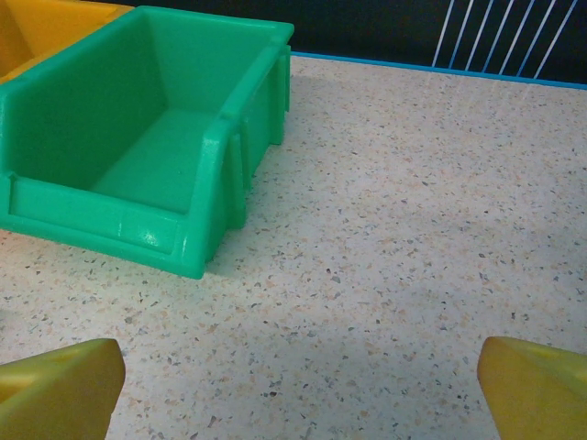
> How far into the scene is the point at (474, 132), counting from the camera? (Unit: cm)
30.3
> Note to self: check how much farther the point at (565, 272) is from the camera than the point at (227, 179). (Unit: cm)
2.9
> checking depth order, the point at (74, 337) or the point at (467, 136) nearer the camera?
point at (74, 337)
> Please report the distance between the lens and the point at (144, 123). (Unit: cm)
27.9
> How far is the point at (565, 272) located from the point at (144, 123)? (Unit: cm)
30.4
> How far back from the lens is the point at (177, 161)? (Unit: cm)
26.1
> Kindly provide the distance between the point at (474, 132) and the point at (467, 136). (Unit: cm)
1.0
